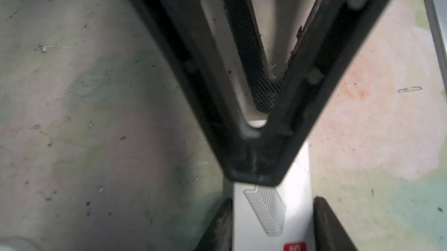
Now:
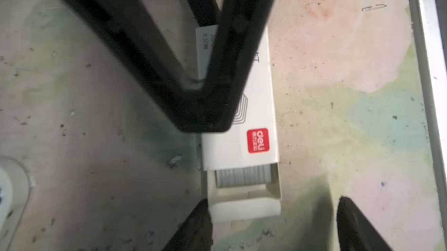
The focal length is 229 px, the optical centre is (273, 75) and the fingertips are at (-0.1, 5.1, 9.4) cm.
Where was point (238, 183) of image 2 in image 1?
out of view
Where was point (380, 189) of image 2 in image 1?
out of view
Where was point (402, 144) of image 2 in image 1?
out of view
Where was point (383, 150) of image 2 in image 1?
[430, 248]
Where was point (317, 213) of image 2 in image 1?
out of view
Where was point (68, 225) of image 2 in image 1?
out of view
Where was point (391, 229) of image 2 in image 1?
out of view
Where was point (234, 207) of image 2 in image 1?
out of view
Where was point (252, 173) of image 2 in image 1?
out of view
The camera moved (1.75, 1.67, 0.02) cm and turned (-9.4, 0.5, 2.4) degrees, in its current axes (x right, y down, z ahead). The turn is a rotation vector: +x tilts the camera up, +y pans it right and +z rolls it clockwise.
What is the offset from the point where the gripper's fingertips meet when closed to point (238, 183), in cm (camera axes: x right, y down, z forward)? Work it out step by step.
Match in image 1: out of view, so can't triangulate
Depth by eye ≈ 9.1 cm
Right of the camera ≈ -1.4 cm
Down from the camera ≈ 4.0 cm
Offset = (right, down, depth) − fingertips = (-1.4, 4.0, 9.1) − (-0.1, 5.1, 9.4) = (-1.3, -1.1, -0.3) cm
If I closed now, would that point be between the fingertips? maybe
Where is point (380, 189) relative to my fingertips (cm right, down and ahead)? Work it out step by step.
Match in image 1: out of view, so can't triangulate
Depth by eye ≈ 10.7 cm
Right of the camera ≈ 5.0 cm
Down from the camera ≈ 4.9 cm
Offset = (right, down, depth) − fingertips = (5.0, 4.9, 10.7) − (-0.1, 5.1, 9.4) = (5.1, -0.2, 1.3) cm
If I closed now, would that point be between the fingertips? no
